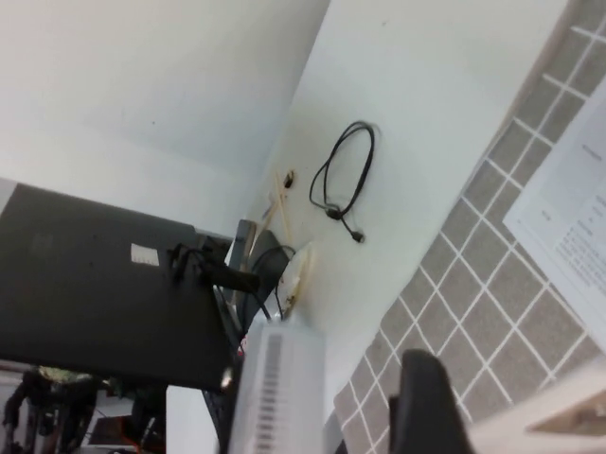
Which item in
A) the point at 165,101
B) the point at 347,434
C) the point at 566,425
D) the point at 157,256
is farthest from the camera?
the point at 165,101

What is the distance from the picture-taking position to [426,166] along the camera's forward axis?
1.801 ft

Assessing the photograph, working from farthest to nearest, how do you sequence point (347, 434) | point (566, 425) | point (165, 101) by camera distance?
point (165, 101), point (347, 434), point (566, 425)

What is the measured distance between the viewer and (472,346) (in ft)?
1.441

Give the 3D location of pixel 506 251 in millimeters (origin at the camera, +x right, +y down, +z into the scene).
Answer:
(152, 9, 428)

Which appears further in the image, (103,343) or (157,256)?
(157,256)

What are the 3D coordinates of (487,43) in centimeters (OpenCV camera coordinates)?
(16.0, -16.8, 49.8)

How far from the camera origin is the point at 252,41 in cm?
115.9

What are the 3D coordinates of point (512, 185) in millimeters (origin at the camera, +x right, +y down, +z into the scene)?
(159, -40, 434)

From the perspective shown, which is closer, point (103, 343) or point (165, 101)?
point (103, 343)

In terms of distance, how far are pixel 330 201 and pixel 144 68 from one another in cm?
62.6

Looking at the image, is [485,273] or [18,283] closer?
[485,273]

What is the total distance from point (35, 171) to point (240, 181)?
1.437ft

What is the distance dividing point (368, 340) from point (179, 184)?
85.3 cm

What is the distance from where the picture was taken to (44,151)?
122.7 cm

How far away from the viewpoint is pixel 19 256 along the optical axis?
0.676 meters

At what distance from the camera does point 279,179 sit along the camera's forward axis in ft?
3.113

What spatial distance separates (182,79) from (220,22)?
141 millimetres

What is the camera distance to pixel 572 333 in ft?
1.189

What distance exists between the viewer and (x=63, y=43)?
1.105 m

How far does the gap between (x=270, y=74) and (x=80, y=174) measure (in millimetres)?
471

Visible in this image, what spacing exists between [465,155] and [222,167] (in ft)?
2.884

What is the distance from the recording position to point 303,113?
914 mm
